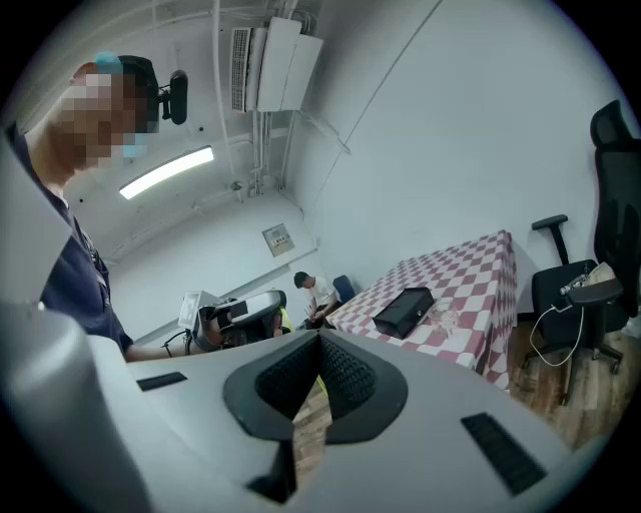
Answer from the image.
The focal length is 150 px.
[request] Is the point at (197, 145) at a shallower depth than the point at (300, 187)? Reply YES or NO.
[reply] YES
[request] Distance between the point at (359, 245) and the point at (300, 187) please
[reply] Roughly 5 feet.
[request] dist the point at (197, 145) to the point at (394, 188)?
[reply] Around 8 feet, point to point.
[request] The point at (213, 347) and the point at (359, 245): which one is nearer to the camera?
[reply] The point at (213, 347) is nearer.
[request] How far off is the point at (213, 347) from the point at (299, 217)?
[reply] Best guess: 10 feet.
[request] I'm trying to figure out how much farther back the point at (299, 217) is than the point at (394, 188). Any idea?
[reply] Roughly 6 feet.
